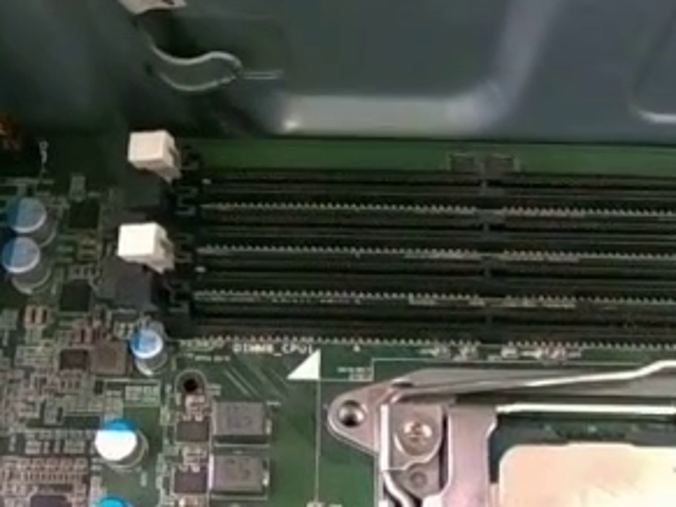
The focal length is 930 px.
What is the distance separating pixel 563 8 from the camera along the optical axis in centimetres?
17.3

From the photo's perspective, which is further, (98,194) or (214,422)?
(98,194)

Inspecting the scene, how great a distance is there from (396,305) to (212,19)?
65 mm

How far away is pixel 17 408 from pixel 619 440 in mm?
118

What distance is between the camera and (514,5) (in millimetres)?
174

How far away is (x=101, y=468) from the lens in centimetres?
17.4

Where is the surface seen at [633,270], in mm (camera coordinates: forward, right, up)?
(192, 61, -4)

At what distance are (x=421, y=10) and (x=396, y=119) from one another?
3.4cm

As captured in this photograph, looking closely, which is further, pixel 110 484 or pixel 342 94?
pixel 342 94

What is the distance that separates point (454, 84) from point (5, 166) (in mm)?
97

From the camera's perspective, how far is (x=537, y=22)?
17.7 cm

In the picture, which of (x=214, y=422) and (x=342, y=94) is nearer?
(x=214, y=422)

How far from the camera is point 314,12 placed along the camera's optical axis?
17.7 centimetres

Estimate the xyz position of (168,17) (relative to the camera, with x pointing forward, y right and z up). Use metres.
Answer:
(0.176, -0.031, 0.043)

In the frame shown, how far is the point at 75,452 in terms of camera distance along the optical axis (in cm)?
17.6

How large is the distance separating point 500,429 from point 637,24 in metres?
0.08

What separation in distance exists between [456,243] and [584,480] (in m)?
0.06

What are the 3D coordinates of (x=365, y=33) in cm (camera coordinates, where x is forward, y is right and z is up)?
(18.3, 0.5, 4.1)

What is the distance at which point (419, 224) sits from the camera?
0.20 meters

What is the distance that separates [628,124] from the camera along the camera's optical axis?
0.665ft

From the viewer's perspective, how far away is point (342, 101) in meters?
0.20
